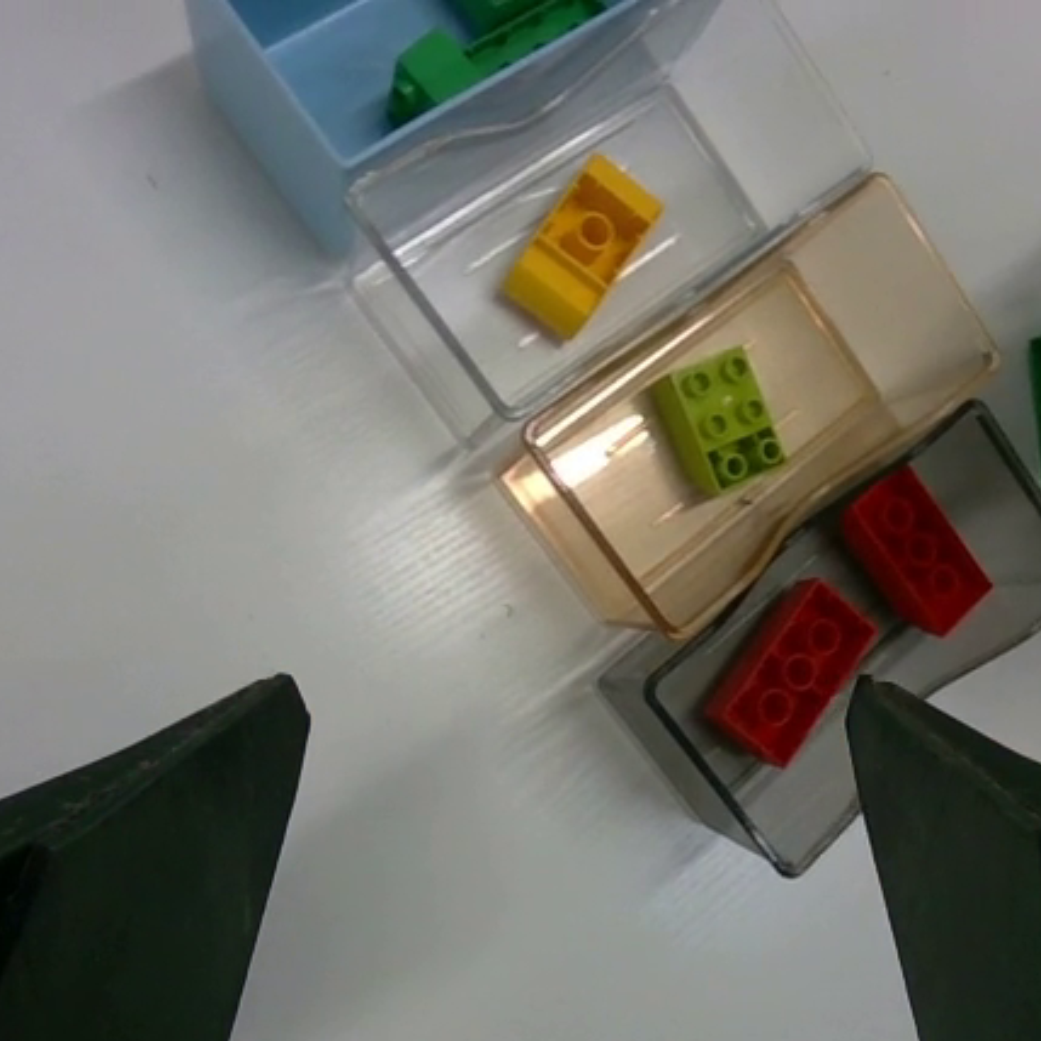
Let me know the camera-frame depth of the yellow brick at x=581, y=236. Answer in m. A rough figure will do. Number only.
0.33
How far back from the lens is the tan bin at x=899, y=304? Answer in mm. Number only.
350
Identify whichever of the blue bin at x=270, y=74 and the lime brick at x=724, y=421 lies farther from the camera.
lime brick
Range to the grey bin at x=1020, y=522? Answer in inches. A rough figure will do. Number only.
14
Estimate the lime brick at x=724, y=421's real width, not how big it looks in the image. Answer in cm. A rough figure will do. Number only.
4
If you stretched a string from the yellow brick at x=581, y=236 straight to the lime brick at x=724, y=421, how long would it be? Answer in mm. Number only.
81
